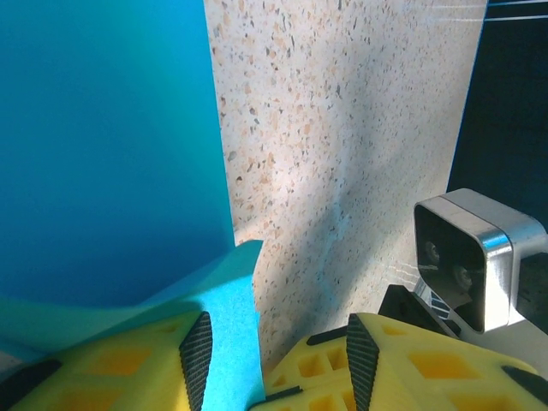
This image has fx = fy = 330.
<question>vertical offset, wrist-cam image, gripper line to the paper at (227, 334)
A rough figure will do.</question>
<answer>Down: 0.01 metres</answer>
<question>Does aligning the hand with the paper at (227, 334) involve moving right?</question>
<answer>Nope</answer>
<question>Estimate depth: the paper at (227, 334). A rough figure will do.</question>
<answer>Approx. 0.10 metres</answer>
